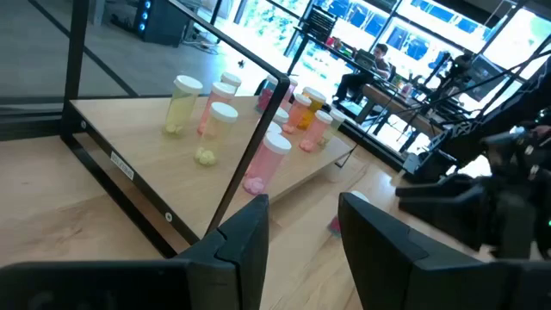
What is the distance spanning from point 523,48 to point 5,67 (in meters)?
4.645

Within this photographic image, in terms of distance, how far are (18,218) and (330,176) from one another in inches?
16.34

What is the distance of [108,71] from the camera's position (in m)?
2.138

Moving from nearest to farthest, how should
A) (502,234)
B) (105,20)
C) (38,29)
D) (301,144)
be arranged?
(502,234) < (301,144) < (38,29) < (105,20)

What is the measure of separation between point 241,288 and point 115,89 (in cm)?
231.6

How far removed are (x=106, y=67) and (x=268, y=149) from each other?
7.959 feet

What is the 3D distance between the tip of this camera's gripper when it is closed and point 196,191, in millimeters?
165

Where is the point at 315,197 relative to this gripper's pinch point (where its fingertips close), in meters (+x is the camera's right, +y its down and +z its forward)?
(0.046, 0.042, 0.315)

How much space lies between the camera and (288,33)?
11.727ft

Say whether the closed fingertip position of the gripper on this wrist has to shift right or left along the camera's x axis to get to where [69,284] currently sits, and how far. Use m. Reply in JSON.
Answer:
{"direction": "left", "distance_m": 0.038}

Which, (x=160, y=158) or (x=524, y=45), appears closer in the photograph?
(x=160, y=158)

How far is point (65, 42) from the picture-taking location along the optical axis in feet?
7.250

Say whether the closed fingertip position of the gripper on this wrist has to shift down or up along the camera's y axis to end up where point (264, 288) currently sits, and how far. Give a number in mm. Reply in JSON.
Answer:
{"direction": "down", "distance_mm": 101}

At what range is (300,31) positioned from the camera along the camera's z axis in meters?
3.298

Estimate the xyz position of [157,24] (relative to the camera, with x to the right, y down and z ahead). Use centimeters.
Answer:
(-131.6, -144.7, 300.4)

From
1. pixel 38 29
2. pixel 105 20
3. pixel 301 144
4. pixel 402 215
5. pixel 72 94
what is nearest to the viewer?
pixel 72 94

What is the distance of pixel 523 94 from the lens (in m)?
0.492

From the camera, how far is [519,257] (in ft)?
0.745

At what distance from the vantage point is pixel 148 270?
36mm

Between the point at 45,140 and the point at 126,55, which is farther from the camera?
the point at 126,55

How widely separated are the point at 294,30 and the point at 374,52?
103.6cm

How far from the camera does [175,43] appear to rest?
328.4 centimetres

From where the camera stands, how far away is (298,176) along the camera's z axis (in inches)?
14.07

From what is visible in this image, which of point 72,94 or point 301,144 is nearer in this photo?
point 72,94

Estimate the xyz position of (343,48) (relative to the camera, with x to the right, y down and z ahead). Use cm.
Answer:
(74.8, -124.4, 316.8)

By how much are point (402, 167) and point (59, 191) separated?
0.670 m

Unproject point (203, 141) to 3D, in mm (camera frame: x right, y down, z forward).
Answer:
(-76, -16, 285)
